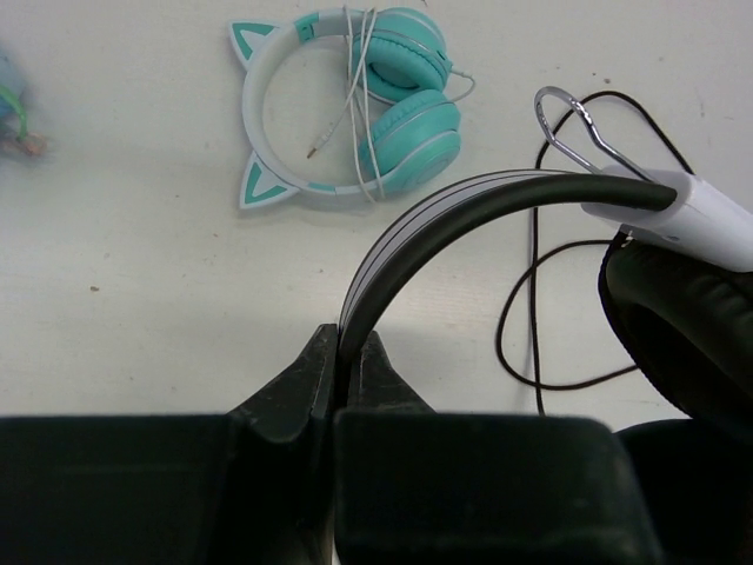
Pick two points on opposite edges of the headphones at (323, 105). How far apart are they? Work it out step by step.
True size ≈ 16.8 cm
Opposite edges: (243, 111), (445, 97)
Size in the image = √((445 - 243)² + (111 - 97)²) = 202 px
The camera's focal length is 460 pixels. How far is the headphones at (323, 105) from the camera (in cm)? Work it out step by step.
Depth = focal length · true size / size in the image = 460 · 16.8 / 202 = 38.3 cm
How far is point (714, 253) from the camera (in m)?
0.126
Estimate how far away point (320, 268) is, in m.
0.406
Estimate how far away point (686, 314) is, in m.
0.143
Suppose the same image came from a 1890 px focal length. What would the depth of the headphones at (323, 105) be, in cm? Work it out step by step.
Depth = focal length · true size / size in the image = 1890 · 16.8 / 202 = 157.2 cm
